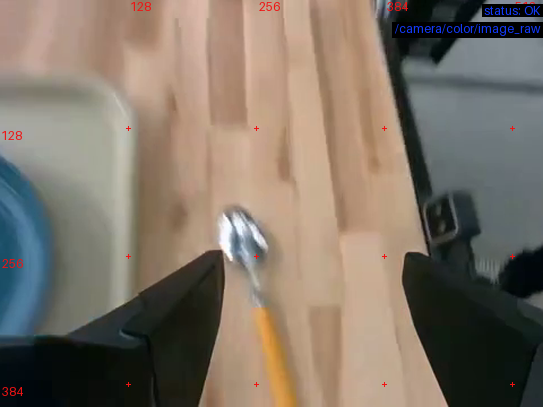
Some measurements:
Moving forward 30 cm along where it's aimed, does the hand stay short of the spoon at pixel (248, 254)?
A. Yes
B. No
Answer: B
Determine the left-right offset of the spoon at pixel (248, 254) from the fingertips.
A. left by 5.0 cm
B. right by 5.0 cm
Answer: A
